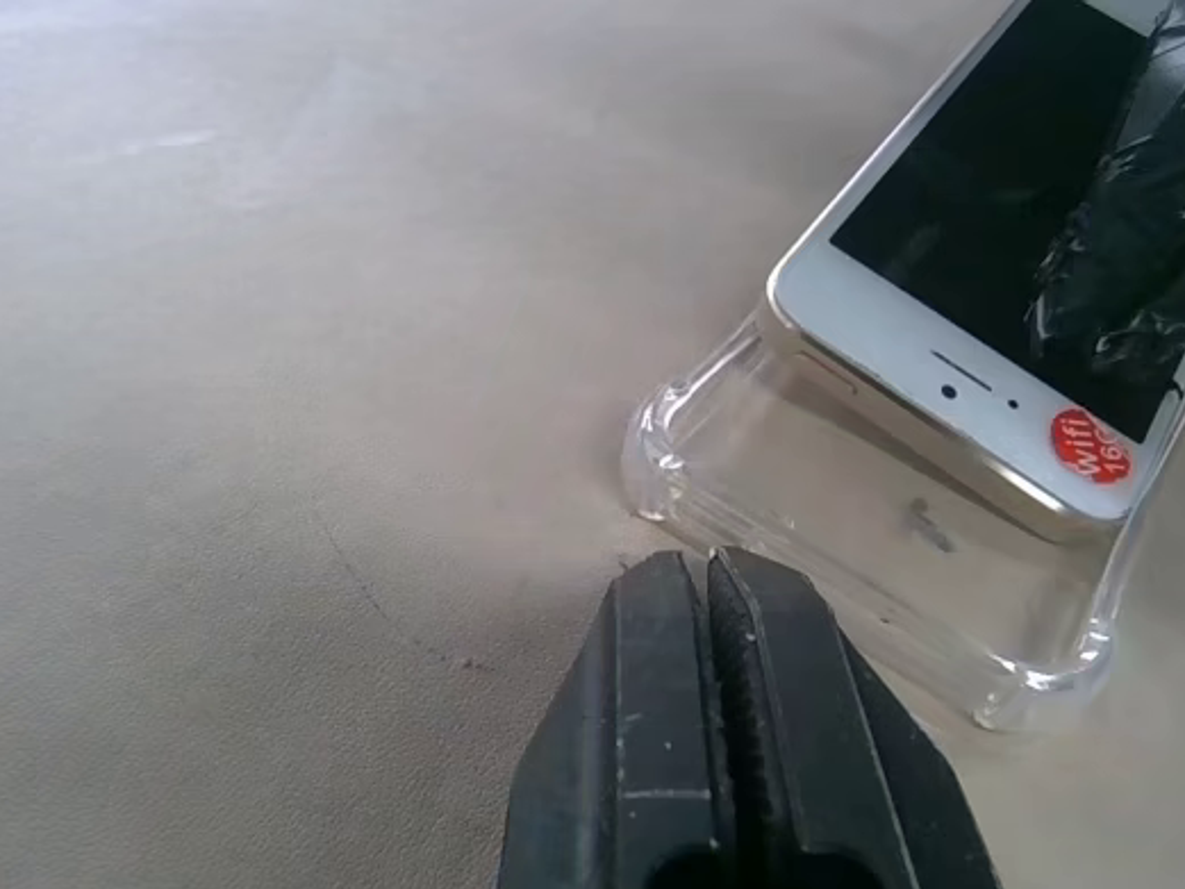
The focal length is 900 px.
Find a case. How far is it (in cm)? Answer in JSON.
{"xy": [990, 615], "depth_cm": 11.1}
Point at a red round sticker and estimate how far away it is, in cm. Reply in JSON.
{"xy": [1086, 444], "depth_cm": 11.2}
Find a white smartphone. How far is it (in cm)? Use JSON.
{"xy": [899, 301], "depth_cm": 11.9}
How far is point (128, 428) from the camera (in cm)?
10.5
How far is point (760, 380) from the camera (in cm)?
12.2
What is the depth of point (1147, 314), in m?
0.110
